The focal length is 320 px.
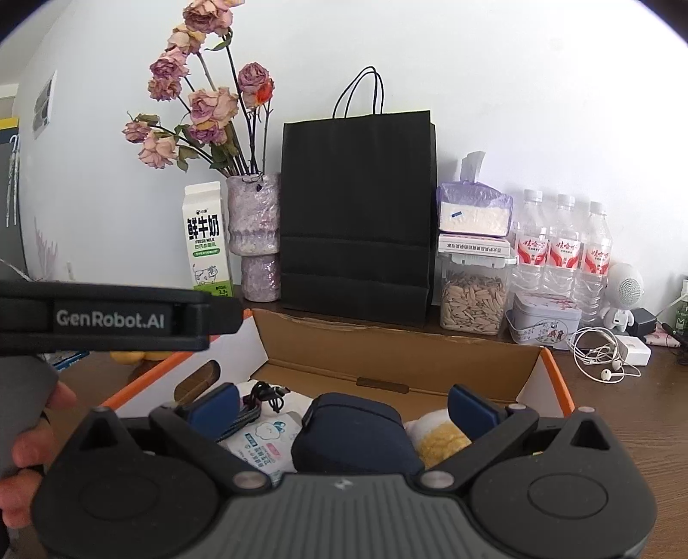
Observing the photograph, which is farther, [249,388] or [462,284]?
[462,284]

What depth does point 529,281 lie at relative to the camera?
46.3 cm

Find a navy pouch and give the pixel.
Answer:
(353,434)

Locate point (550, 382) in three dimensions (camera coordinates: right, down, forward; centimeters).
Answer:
(17.5, 6.1, 22.6)

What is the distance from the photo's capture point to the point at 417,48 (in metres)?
0.425

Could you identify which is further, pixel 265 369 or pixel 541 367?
pixel 265 369

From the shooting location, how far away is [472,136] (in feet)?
1.508

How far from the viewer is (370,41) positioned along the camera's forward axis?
0.445 metres

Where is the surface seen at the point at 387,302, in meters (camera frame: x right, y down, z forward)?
(0.066, -0.012, 0.497)

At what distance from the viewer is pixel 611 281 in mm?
409

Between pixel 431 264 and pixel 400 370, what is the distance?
0.670 feet

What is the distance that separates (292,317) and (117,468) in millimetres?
308

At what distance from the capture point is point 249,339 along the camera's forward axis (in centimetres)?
35.8

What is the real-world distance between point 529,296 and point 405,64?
459mm

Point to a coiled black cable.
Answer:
(267,394)

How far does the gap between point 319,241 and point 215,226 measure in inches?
7.63

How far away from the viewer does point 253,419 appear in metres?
0.223

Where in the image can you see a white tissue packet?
(262, 443)

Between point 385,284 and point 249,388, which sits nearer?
point 249,388

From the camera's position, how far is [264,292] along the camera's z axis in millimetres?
593
